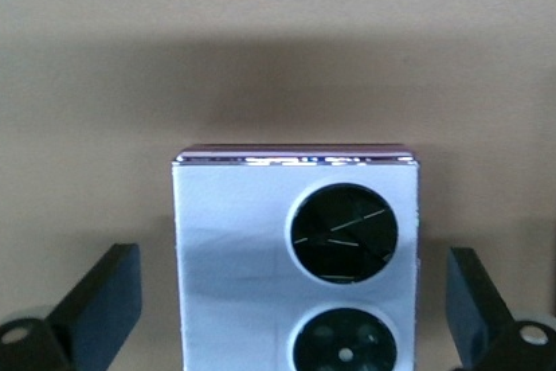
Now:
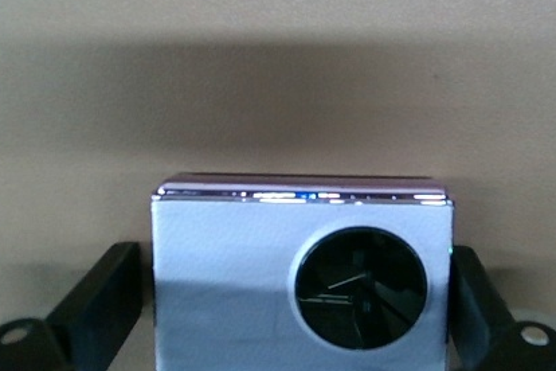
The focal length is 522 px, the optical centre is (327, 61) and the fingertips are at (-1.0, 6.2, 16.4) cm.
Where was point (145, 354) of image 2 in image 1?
[171, 290]
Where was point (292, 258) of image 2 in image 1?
[288, 210]
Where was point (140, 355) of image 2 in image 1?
[167, 291]
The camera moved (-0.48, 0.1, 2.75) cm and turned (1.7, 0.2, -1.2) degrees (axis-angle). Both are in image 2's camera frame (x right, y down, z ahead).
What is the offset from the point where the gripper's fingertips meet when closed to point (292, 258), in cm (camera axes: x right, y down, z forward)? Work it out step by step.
Same point in image 1: (288, 210)
Lens distortion: small
With the camera's turn undone = (288, 210) rotated by (-1.7, -0.2, 1.2) degrees = (283, 226)
Disparity in y = 226 − 258 = -32 px
Pixels from centre = 226 − 61 = 165 px
Depth = (focal length × move down − pixels from centre × move ahead) ÷ disparity = (522 × 0.1 − 165 × 2.75) ÷ (-32) = (52.2 − 453.75) ÷ (-32) = -401.55 ÷ (-32) = 12.5 cm
Right of the camera = (x − centre x) × depth ÷ focal length = (292 − 327) × 12.5 ÷ 522 = -0.8 cm
Down from the camera = (y − centre y) × depth ÷ focal length = (258 − 61) × 12.5 ÷ 522 = 4.7 cm
From the fingertips = (right, down, depth) − fingertips = (-0.8, 4.7, 12.5) − (-1.0, 6.2, 16.4) = (0.2, -1.5, -3.9) cm
Between the fingers? maybe
